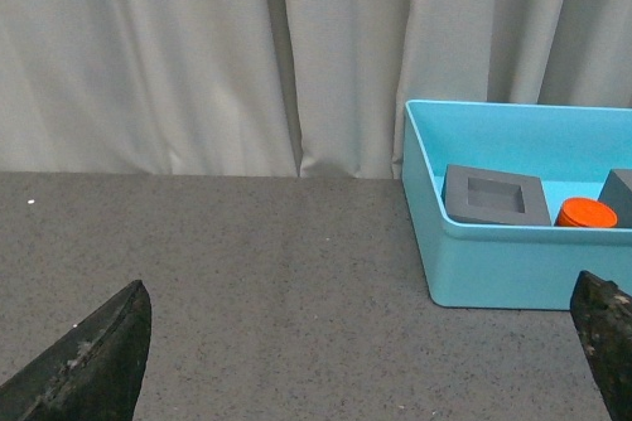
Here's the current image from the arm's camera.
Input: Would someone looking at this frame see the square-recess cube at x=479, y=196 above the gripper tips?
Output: yes
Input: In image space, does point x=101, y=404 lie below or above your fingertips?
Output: below
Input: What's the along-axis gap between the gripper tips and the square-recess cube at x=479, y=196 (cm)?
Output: 34.2
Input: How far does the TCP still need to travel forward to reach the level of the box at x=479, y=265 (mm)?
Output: 259
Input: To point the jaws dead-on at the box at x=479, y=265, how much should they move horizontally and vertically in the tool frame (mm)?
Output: 136 to the right / 192 down
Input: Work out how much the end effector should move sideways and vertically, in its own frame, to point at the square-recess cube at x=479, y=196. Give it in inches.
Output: 6.2 to the right / 6.8 down
